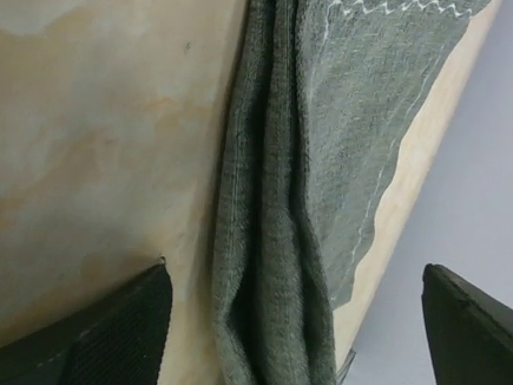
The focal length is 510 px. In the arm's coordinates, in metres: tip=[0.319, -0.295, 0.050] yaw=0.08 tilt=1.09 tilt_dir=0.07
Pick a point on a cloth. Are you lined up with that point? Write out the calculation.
Cloth: at (362, 5)
Where the gripper would land if lowered vertically: (268, 265)
Error right in the image: about 0.082 m
Error up in the image: about 0.041 m
Image right, in the arm's axes = (cos(yaw), sin(yaw)) = (cos(0.08), sin(0.08)) = (0.997, 0.080)
Image up, in the arm's axes = (-sin(yaw), cos(yaw)) = (-0.080, 0.997)
Move = error right * image right + error up * image up = 0.082 * (0.997, 0.080) + 0.041 * (-0.080, 0.997) = (0.078, 0.047) m
Target = tip + move = (0.319, -0.295) + (0.078, 0.047) = (0.397, -0.248) m
Distance to move = sqrt(0.078^2 + 0.047^2) = 0.091 m
Lined up (within 0.02 m)? 0.091 >= 0.02, so no
